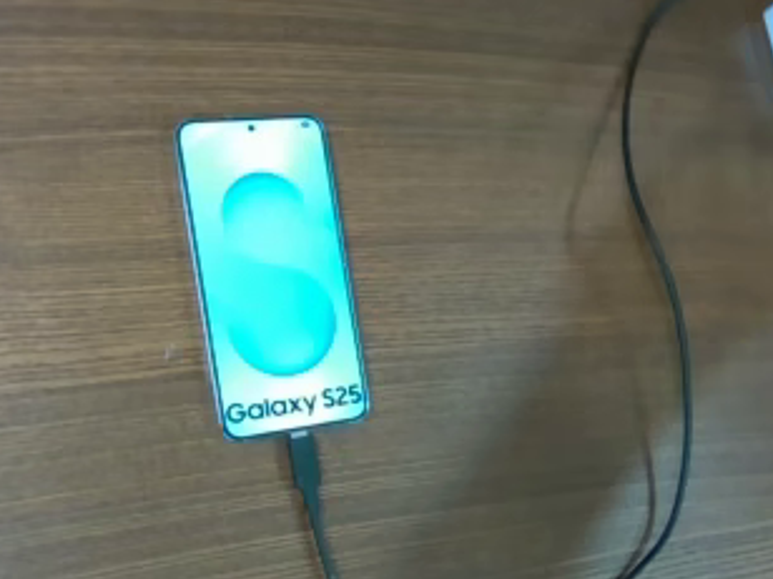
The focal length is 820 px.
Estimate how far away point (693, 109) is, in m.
0.481
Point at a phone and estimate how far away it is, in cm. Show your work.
Location: (252, 159)
Edge pixels: (250, 120), (296, 430)
Span in pixels = √((296 − 250)² + (430 − 120)²) = 313 px
Physical span ≈ 14.4 cm
Distance = focal length × physical span / span in pixels = 820 × 14.4 / 313 = 37.7 cm
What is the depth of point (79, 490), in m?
0.346
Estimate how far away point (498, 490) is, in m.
0.418
